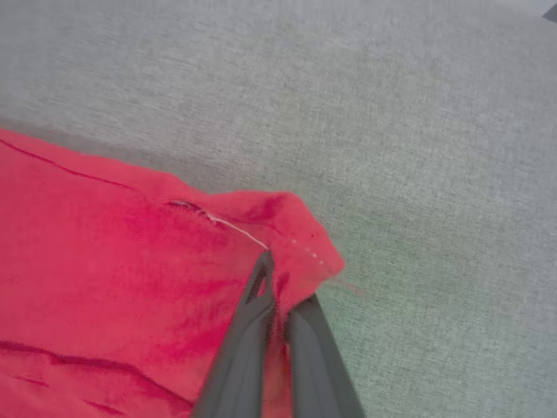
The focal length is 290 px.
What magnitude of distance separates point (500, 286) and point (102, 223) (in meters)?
0.204

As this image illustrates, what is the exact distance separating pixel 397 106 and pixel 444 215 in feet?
0.225

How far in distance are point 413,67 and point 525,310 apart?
0.148m

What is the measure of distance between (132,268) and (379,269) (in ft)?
0.406

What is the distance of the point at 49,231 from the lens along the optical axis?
12.9 centimetres

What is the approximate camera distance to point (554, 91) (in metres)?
0.172

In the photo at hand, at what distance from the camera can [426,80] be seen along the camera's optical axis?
0.172 meters

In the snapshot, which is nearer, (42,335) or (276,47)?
(42,335)

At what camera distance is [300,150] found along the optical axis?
166mm

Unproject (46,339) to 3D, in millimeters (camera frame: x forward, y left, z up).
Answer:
(126, 107, -60)

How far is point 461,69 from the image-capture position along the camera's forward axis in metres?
0.174

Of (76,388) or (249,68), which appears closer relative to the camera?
(76,388)

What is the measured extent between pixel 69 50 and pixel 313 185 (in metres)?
0.182

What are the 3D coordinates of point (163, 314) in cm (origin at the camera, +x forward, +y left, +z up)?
(12.4, 5.1, -4.7)

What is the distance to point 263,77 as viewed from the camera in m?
0.174

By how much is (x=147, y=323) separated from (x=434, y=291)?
5.66 inches

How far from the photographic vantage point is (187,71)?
0.178m

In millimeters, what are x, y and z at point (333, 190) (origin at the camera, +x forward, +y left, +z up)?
(162, -31, 10)

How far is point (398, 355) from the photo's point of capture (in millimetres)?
145

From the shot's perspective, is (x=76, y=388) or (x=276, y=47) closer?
(x=76, y=388)

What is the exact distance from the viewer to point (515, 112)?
6.66 inches
